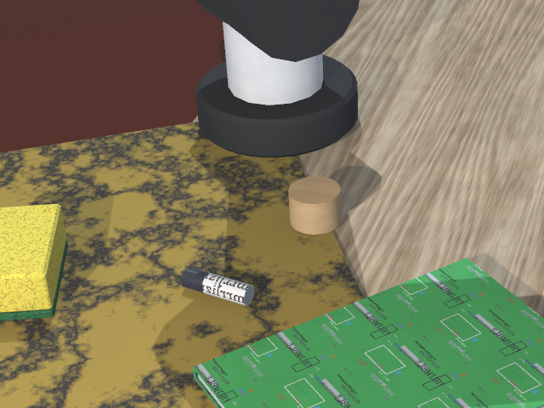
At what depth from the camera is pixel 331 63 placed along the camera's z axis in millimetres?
1024

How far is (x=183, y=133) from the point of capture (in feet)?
3.308

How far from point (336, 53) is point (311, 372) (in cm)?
46.7

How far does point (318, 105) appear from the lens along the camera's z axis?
961 millimetres

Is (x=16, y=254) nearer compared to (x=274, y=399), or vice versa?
(x=274, y=399)

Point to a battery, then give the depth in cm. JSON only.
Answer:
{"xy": [218, 286], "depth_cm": 80.3}

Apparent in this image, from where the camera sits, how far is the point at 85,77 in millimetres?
3243

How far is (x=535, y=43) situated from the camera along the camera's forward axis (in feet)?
3.666

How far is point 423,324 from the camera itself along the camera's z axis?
760 millimetres

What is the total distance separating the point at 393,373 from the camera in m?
0.722

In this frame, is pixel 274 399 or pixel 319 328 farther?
pixel 319 328

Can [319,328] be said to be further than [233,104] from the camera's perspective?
No

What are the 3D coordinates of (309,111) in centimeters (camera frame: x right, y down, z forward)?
(3.0, -7.3, 95.3)

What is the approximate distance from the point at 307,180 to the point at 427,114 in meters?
0.180

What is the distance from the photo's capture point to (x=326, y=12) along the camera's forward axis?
36.34 inches

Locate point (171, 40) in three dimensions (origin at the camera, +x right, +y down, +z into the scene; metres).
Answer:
(-0.286, -0.465, 3.413)

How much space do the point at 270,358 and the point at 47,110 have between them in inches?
96.30

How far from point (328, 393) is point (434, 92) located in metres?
0.413
